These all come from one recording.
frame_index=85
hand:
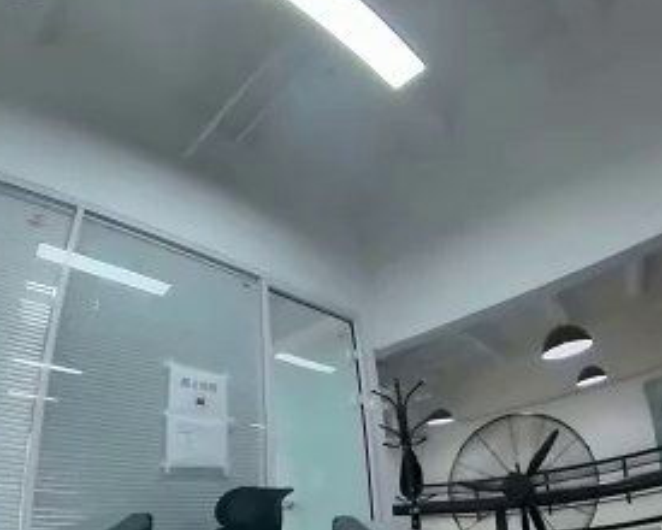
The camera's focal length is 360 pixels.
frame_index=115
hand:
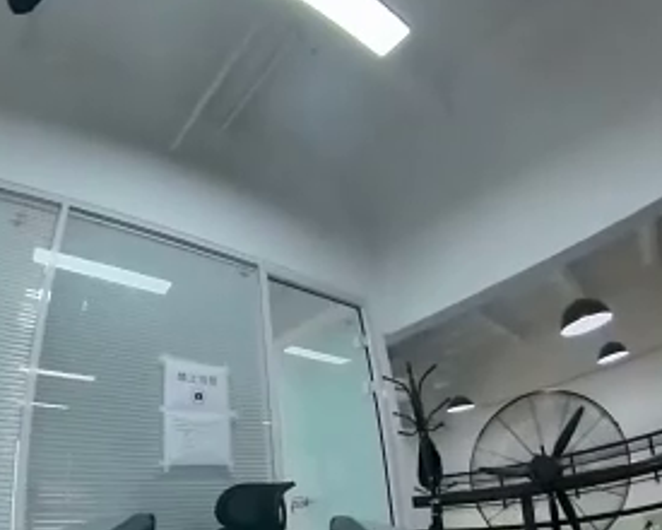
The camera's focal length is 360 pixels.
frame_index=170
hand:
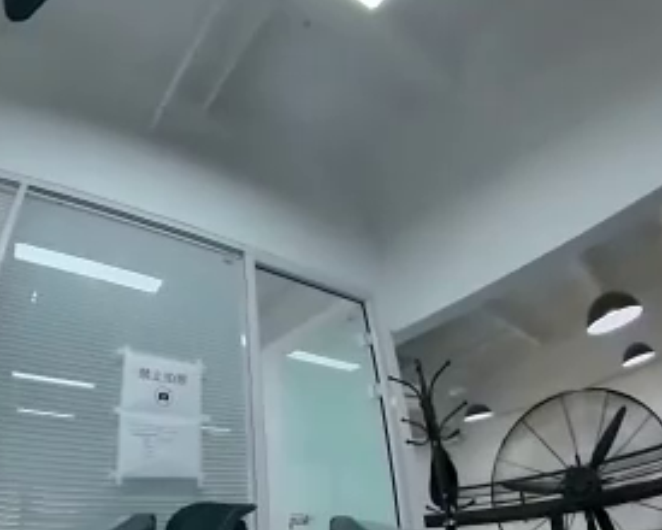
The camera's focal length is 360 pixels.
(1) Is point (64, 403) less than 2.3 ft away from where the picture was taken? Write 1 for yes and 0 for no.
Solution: 0
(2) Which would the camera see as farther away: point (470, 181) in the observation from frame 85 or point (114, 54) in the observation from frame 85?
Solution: Point (470, 181) in the observation from frame 85
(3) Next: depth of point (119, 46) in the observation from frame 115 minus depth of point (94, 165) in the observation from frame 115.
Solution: About 1.0 ft
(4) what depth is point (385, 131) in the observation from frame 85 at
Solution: About 9.5 ft
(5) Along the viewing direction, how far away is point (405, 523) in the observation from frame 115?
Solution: About 6.2 ft
